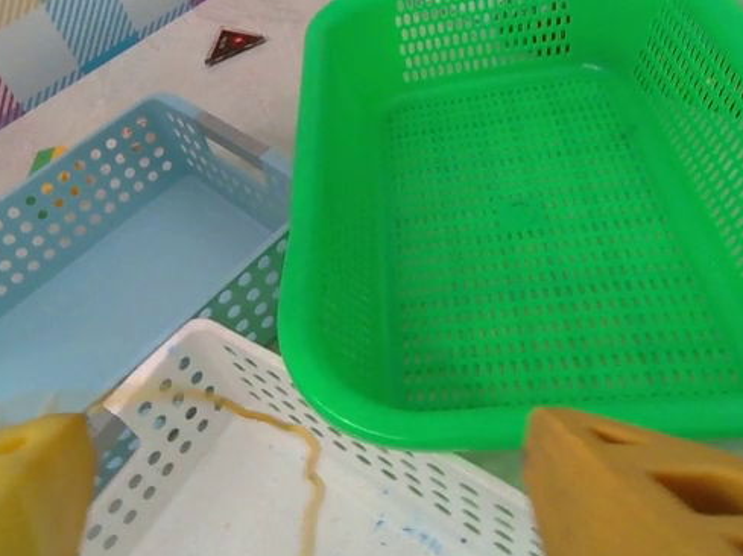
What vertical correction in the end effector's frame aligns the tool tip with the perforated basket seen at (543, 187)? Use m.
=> 0.089 metres down.
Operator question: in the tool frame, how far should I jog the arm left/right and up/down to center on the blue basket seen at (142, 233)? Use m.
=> 0.132 metres left; 0.153 metres down.
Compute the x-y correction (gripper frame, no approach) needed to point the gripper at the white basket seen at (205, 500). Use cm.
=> 5.4 centimetres left; 21.3 centimetres down.
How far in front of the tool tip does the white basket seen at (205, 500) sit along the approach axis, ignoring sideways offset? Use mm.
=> ~159 millimetres.
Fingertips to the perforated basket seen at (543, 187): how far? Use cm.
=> ~36.7 centimetres.
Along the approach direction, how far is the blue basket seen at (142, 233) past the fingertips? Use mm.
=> ~367 millimetres.
